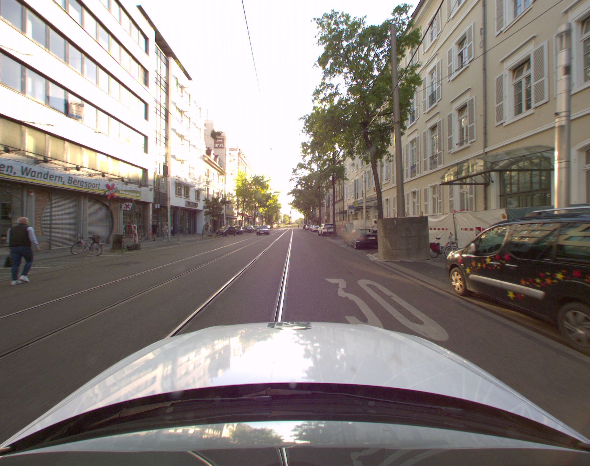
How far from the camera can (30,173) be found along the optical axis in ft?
43.4

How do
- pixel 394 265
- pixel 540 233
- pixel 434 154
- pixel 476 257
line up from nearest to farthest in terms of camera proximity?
pixel 540 233
pixel 476 257
pixel 394 265
pixel 434 154

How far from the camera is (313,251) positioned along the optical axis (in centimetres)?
1484

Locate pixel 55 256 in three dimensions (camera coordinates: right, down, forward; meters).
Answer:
(-11.50, 1.09, 12.37)

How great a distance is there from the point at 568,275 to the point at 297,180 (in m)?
47.3

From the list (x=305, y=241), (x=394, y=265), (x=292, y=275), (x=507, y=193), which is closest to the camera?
(x=292, y=275)

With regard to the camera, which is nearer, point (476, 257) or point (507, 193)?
point (476, 257)

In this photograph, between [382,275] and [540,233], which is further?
[382,275]

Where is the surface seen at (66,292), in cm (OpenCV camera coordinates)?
(-515, 130, 586)

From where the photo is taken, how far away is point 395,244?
1128cm

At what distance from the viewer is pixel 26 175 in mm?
12994

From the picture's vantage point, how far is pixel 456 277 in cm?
624

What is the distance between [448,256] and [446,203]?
11189 millimetres

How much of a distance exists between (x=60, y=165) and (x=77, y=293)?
45.4ft

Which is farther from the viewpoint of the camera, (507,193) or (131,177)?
(131,177)

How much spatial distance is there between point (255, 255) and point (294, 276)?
18.0 feet

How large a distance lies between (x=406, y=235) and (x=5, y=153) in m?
18.8

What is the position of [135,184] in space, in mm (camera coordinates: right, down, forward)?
(-13882, -4163, 22449)

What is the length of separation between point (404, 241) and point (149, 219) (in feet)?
75.7

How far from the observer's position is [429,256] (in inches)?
460

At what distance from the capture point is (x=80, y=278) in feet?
24.4

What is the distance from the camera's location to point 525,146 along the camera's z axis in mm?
10420

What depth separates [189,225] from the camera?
125 feet
